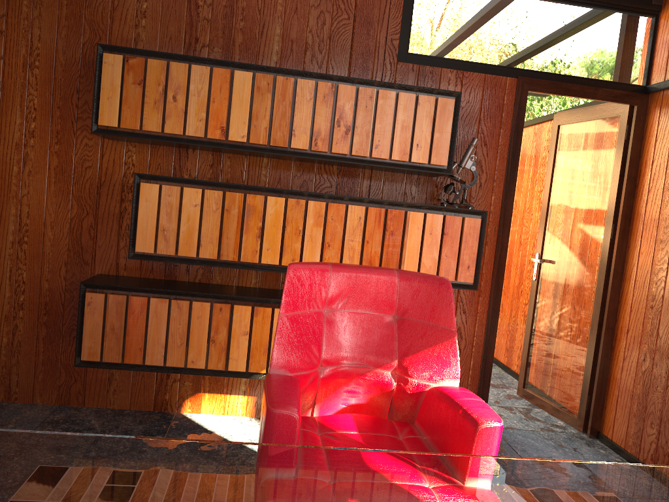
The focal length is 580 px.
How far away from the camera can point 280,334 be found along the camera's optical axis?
69.5 inches

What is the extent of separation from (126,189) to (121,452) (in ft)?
6.53

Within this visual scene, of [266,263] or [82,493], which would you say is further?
[266,263]

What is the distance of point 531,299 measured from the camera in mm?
3897

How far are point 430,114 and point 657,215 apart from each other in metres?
1.33

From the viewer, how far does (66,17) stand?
9.11ft

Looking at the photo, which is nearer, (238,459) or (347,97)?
(238,459)

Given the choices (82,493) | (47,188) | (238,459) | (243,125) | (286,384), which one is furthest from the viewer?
(47,188)

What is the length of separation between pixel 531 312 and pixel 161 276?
241cm

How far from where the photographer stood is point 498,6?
303cm

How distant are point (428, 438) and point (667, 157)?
212 centimetres

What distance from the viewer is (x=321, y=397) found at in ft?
6.38

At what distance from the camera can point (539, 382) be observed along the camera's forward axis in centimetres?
376

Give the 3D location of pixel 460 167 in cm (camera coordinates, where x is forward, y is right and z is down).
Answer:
(285, 62, -41)

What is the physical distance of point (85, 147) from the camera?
2.84 metres

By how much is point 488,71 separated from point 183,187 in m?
1.68

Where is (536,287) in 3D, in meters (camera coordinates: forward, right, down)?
(3.86, 1.34, 0.25)

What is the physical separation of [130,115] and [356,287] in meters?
1.34

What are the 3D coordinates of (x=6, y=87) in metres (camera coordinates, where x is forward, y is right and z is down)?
(2.78, -1.57, -0.78)

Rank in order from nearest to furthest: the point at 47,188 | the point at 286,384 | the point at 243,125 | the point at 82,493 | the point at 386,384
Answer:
the point at 82,493, the point at 286,384, the point at 386,384, the point at 243,125, the point at 47,188

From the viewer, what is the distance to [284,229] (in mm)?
2697

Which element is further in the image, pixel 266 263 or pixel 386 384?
pixel 266 263

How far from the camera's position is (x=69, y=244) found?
113 inches
